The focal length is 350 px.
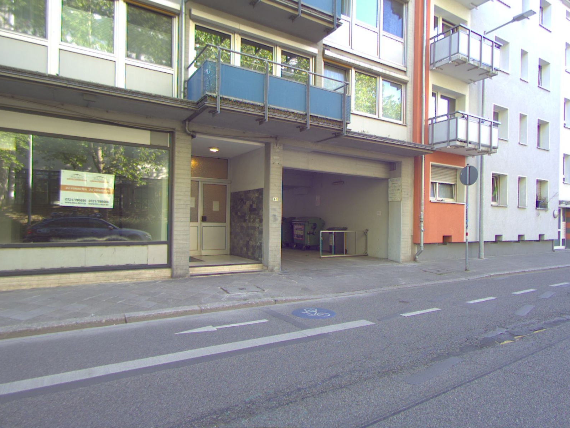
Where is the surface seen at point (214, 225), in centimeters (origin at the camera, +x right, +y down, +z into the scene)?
(-229, 37, 1122)

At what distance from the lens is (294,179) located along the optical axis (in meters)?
16.2

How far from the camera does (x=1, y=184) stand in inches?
406

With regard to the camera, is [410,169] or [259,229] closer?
[259,229]

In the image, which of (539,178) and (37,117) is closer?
(37,117)

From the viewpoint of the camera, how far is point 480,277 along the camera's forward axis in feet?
32.6

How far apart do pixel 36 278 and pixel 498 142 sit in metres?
17.0

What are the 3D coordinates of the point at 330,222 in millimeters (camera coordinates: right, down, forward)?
(1976, 343, 15566)

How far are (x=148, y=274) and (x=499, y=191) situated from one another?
15032mm

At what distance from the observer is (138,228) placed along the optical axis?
36.8ft

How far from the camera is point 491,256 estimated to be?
561 inches

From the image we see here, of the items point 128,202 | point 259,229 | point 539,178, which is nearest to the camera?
point 259,229

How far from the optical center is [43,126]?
22.1ft

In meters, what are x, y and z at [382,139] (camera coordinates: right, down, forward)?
(2.84, -2.10, 10.45)

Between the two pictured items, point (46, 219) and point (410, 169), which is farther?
point (46, 219)

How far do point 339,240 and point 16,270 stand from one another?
1094 cm

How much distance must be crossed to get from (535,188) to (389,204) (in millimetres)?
10273

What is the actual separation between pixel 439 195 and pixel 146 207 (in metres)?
10.7

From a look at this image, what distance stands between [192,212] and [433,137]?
28.3 feet

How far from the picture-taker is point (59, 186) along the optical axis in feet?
22.6

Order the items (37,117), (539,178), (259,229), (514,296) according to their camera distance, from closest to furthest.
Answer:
(37,117) < (514,296) < (259,229) < (539,178)

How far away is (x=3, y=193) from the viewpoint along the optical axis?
407 inches

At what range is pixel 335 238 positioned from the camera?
47.1 feet
